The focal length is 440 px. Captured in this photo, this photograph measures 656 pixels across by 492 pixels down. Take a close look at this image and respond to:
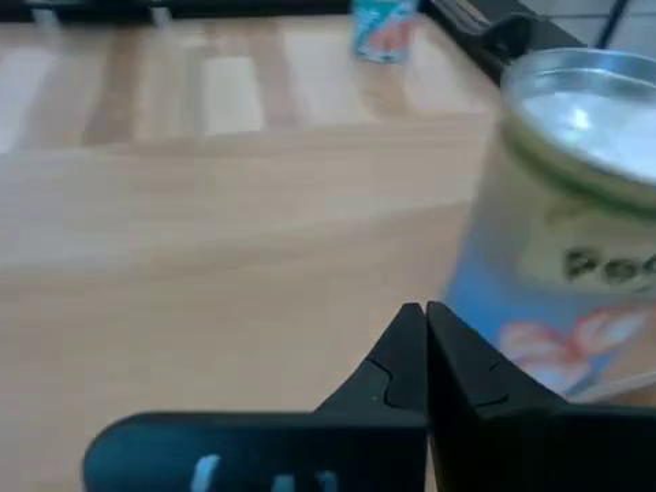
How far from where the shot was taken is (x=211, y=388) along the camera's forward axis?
0.533 ft

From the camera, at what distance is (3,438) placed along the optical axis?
5.98 inches

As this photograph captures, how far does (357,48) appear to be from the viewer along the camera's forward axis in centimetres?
44.8

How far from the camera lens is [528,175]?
0.336 ft

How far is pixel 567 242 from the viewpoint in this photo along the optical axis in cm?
10.4

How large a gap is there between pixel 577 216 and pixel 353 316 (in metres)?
0.104

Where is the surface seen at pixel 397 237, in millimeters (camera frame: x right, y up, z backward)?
(34, 4, -215)

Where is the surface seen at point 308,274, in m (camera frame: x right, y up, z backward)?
(-0.008, -0.012, -0.199)

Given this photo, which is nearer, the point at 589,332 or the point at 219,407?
the point at 589,332

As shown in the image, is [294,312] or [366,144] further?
[366,144]

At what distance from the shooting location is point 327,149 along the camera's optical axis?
0.873 ft

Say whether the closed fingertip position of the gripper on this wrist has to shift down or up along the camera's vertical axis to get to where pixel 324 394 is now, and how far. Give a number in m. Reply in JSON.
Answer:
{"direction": "down", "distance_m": 0.033}

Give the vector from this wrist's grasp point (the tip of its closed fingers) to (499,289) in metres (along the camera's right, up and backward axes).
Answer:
(0.029, 0.007, -0.021)

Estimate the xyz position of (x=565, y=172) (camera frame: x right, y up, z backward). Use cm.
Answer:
(5.3, 1.6, -9.4)

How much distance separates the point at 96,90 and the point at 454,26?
0.365m

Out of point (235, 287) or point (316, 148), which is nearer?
point (235, 287)

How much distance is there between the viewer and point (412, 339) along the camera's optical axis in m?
0.082

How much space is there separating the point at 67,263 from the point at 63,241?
0.015 m

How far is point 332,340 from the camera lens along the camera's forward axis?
17.5 cm

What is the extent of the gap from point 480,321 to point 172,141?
0.206 metres

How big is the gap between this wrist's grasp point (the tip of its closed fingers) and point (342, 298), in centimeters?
8.4

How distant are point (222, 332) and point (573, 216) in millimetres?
133

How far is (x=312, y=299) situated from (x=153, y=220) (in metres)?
0.090

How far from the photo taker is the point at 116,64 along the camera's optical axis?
1.432ft

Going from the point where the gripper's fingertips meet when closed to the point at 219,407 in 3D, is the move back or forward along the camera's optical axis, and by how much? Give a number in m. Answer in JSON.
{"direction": "forward", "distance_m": 0.050}

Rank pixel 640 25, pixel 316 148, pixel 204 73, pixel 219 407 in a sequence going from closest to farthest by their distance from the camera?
pixel 219 407 < pixel 316 148 < pixel 204 73 < pixel 640 25

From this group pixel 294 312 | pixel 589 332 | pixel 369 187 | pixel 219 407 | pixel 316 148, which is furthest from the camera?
pixel 316 148
